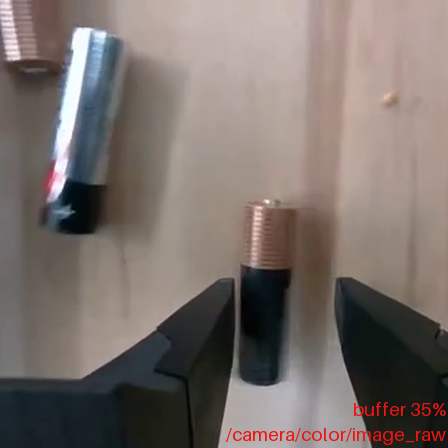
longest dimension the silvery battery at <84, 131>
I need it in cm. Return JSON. {"answer_cm": 4.9}
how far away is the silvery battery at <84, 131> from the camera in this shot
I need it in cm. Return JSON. {"answer_cm": 9.3}
